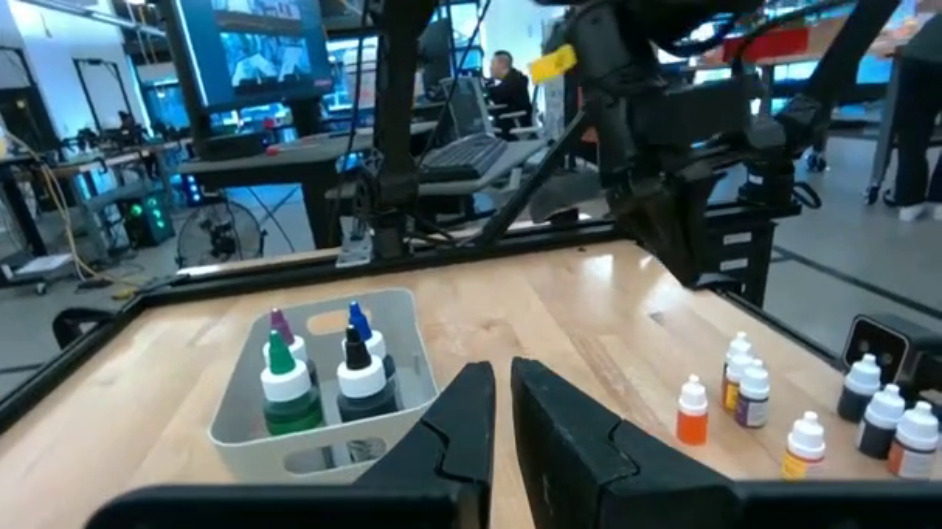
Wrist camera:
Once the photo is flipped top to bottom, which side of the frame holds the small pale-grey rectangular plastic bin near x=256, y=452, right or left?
Left
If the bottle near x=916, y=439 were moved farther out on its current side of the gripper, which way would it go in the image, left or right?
Right
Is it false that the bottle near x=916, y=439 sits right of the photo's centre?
No
